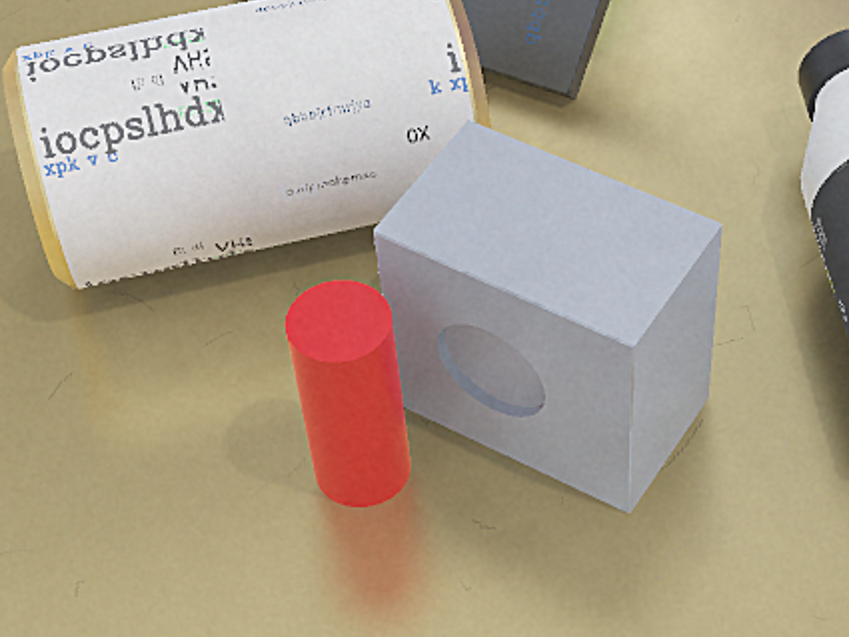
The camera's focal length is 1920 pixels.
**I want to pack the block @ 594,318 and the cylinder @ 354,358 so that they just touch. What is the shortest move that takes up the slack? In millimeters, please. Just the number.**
9

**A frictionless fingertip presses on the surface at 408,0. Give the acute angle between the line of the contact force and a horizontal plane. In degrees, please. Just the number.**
90

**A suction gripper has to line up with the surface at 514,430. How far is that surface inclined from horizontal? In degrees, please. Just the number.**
90

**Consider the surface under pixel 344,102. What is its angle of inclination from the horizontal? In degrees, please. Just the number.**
45

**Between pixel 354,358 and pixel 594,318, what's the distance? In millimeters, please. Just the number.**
56

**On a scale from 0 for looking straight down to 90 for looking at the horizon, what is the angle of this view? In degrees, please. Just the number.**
40

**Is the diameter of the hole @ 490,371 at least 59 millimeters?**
no

